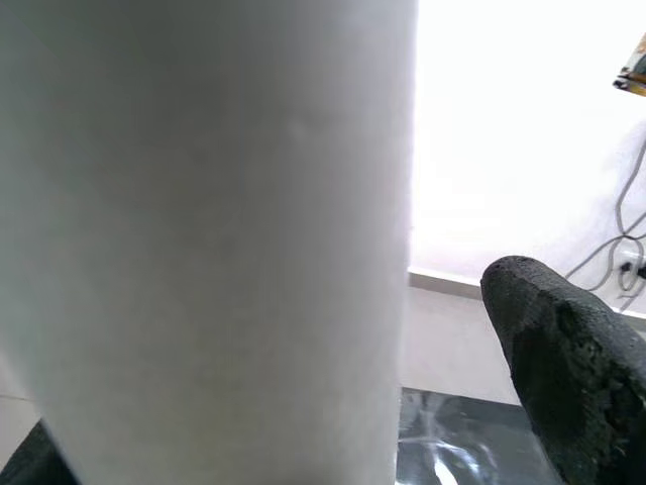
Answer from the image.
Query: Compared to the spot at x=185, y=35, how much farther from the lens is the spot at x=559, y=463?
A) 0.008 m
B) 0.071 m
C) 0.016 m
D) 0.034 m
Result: D)
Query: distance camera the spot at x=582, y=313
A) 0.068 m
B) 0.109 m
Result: A)
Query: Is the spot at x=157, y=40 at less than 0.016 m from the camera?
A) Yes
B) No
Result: B)
